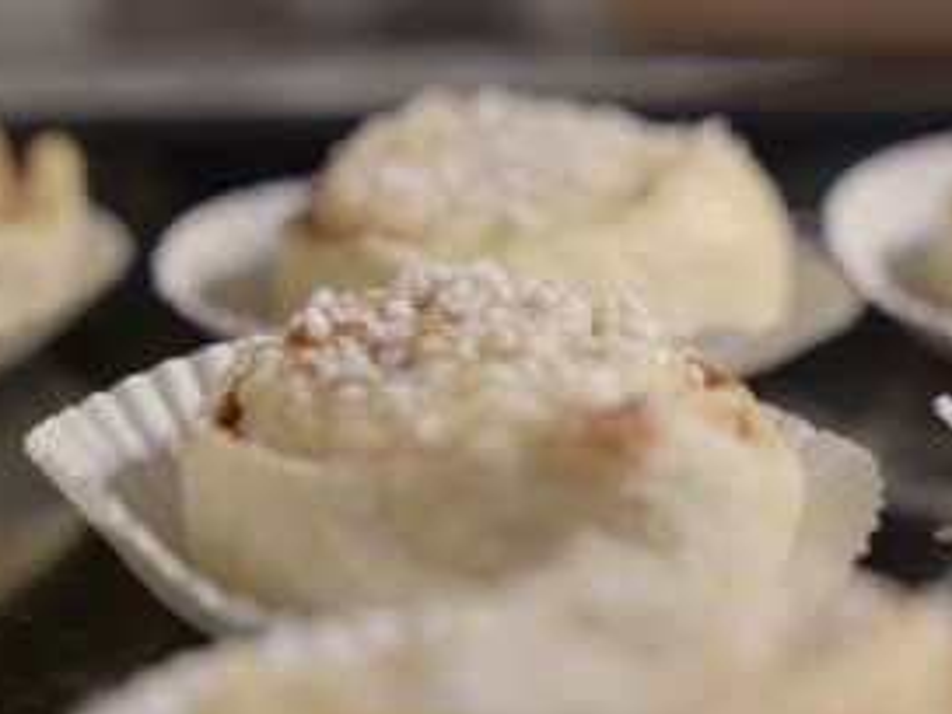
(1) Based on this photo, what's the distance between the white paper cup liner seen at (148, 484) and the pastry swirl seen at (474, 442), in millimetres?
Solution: 58 millimetres
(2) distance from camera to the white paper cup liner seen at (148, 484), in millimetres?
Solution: 388 millimetres
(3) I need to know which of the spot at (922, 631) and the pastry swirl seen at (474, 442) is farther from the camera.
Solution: the pastry swirl seen at (474, 442)
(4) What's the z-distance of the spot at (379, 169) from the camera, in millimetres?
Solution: 466 millimetres
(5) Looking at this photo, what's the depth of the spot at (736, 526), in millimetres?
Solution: 347 millimetres
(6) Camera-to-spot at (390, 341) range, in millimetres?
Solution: 371 millimetres
